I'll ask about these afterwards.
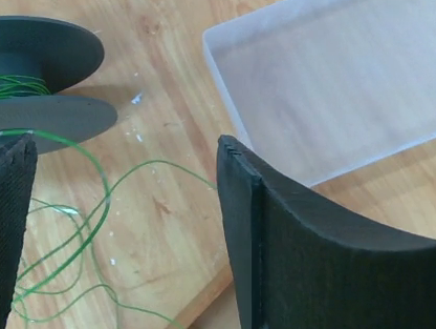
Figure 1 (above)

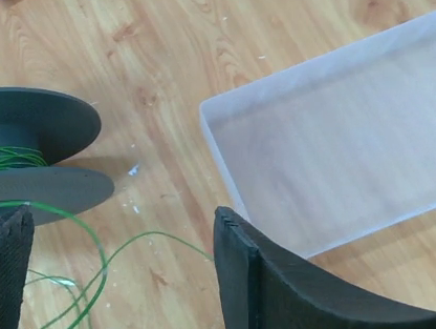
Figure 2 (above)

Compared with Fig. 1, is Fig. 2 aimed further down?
no

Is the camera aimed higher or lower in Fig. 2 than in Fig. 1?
higher

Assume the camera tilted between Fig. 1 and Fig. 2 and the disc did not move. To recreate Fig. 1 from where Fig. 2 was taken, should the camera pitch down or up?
down

